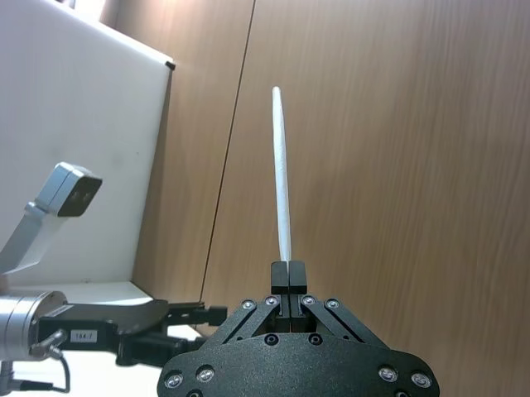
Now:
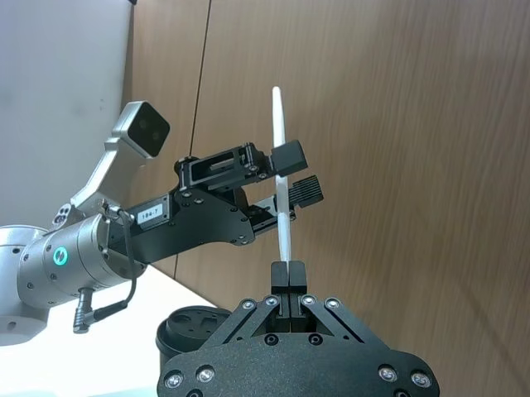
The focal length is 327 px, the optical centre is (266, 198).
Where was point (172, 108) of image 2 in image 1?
[202, 163]
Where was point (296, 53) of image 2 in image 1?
[320, 122]
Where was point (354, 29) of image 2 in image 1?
[372, 106]
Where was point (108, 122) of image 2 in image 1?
[142, 172]
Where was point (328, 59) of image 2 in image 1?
[349, 130]
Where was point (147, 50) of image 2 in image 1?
[182, 109]
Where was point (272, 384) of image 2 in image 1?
on the gripper
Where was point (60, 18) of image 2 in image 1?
[108, 82]
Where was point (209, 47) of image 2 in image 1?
[239, 111]
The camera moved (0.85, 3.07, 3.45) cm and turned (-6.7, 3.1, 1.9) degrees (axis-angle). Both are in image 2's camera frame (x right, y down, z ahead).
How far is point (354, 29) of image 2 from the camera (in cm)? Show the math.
Same point in image 1: (372, 106)
Lens distortion: small
Without the rotation = (372, 106) rotated by (6.7, -3.1, -1.9) degrees = (353, 62)
Shift in y = 62 - 29 = 33 px
Pixels from centre = 62 - 198 = -136 px
Depth = (focal length · move down - pixels from centre · move ahead) / shift = (327 · 3.07 - (-136) · 3.45) / 33 = (1003.89 - (-469.2)) / 33 = 1473.09 / 33 = 44.6 cm
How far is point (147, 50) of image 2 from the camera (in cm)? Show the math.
Same point in image 1: (182, 109)
Lens distortion: small
Without the rotation = (182, 109) rotated by (6.7, -3.1, -1.9) degrees = (155, 68)
Shift in y = 68 - 50 = 18 px
Pixels from centre = 68 - 198 = -130 px
Depth = (focal length · move down - pixels from centre · move ahead) / shift = (327 · 3.07 - (-130) · 3.45) / 18 = (1003.89 - (-448.5)) / 18 = 1452.39 / 18 = 80.7 cm
